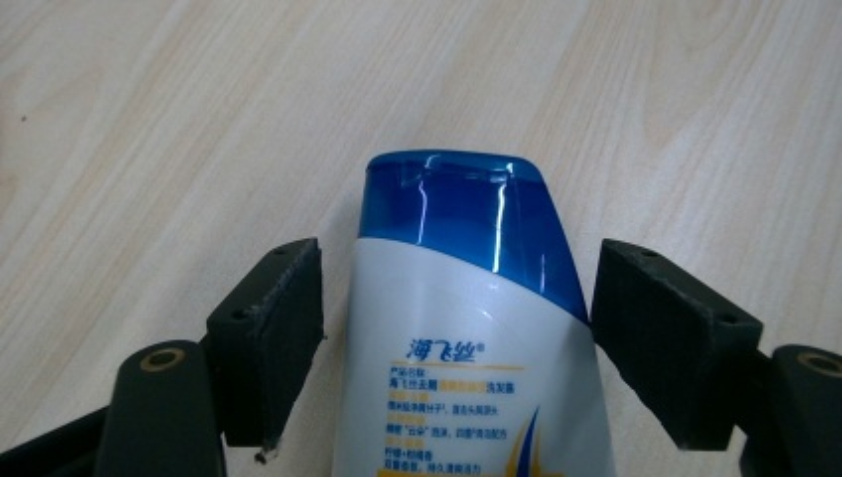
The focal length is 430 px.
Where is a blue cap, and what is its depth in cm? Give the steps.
Position in the image: (457, 203)
Opposite edges: (367, 169), (566, 245)
Size in the image = √((566 − 367)² + (245 − 169)²) = 213 px
True size ≈ 4.7 cm
Distance = focal length × true size / size in the image = 430 × 4.7 / 213 = 9.5 cm
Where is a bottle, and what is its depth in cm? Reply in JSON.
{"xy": [475, 402], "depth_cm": 7.9}
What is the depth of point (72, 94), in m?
0.135
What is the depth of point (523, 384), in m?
0.081
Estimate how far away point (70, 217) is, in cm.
12.5
